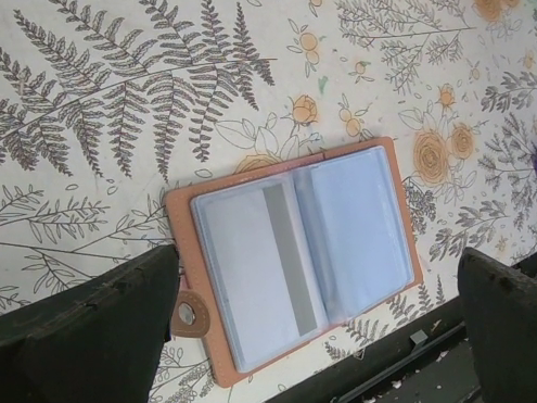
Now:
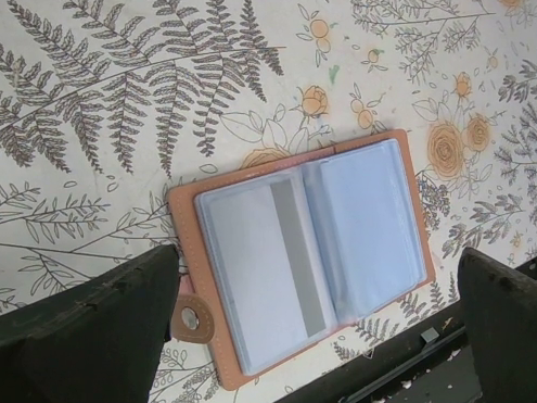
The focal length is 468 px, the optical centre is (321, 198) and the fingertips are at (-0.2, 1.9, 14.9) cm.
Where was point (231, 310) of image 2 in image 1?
[226, 308]
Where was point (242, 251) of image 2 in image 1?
[236, 252]
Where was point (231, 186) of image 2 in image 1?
[225, 190]
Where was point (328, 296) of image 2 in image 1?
[319, 296]
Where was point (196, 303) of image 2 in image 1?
[192, 298]
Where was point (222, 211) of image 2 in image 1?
[217, 213]
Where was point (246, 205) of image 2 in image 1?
[240, 208]
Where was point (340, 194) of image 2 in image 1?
[330, 199]
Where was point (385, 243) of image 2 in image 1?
[374, 246]
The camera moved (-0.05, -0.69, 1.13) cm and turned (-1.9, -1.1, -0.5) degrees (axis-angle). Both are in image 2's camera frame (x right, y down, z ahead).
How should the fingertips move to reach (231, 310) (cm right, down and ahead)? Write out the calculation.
In image 1: (226, 308)
Lens distortion: small
Without the rotation = (226, 308) rotated by (1.9, 1.1, 0.5) degrees = (235, 291)
Parallax in y = 291 - 310 = -19 px
Pixels from centre = 291 - 198 = 93 px
Depth = (focal length × move down - pixels from centre × move ahead) / parallax = (468 × (-0.69) - 93 × 1.13) / (-19) = (-322.92 - 105.09) / (-19) = -428.01 / (-19) = 22.5 cm
Right of the camera = (x - centre x) × depth / focal length = (231 - 321) × 22.5 / 468 = -4.3 cm
Down from the camera = (y - centre y) × depth / focal length = (310 - 198) × 22.5 / 468 = 5.4 cm
From the fingertips = (right, down, depth) - fingertips = (-4.3, 5.4, 22.5) - (-0.2, 1.9, 14.9) = (-4.1, 3.5, 7.6) cm
Would closing now pinch that exact spot? no
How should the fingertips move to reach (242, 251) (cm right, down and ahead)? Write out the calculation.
In image 1: (236, 252)
Lens distortion: small
Without the rotation = (236, 252) rotated by (1.9, 1.1, 0.5) degrees = (245, 235)
Parallax in y = 235 - 251 = -16 px
Pixels from centre = 235 - 198 = 37 px
Depth = (focal length × move down - pixels from centre × move ahead) / parallax = (468 × (-0.69) - 37 × 1.13) / (-16) = (-322.92 - 41.81) / (-16) = -364.73 / (-16) = 22.8 cm
Right of the camera = (x - centre x) × depth / focal length = (242 - 321) × 22.8 / 468 = -3.8 cm
Down from the camera = (y - centre y) × depth / focal length = (251 - 198) × 22.8 / 468 = 2.6 cm
From the fingertips = (right, down, depth) - fingertips = (-3.8, 2.6, 22.8) - (-0.2, 1.9, 14.9) = (-3.6, 0.7, 7.9) cm
Would closing now pinch that exact spot? no
